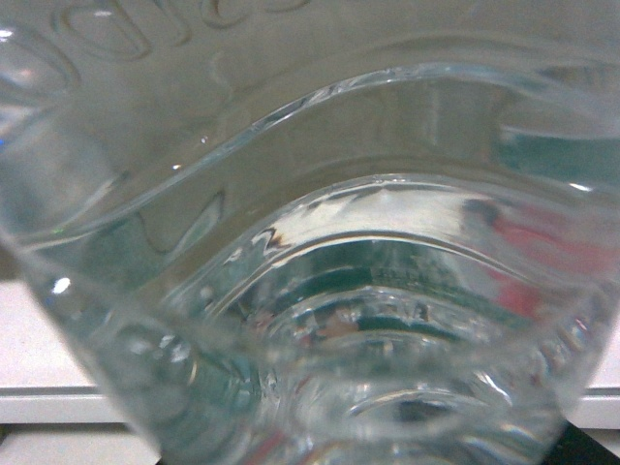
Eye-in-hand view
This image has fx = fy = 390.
**Depth of pixel (x=150, y=425) from the viewer?**
21.2 cm.

